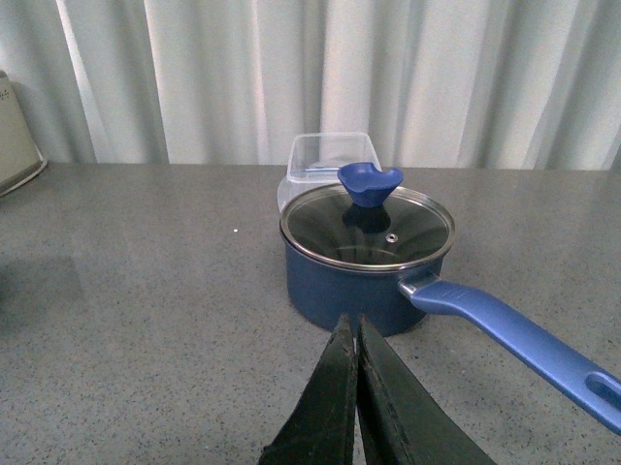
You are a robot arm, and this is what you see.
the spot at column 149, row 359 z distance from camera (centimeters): 34
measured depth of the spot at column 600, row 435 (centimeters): 28
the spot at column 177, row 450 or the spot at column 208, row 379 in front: spot at column 177, row 450
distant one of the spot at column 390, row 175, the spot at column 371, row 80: spot at column 371, row 80
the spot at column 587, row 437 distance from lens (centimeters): 28
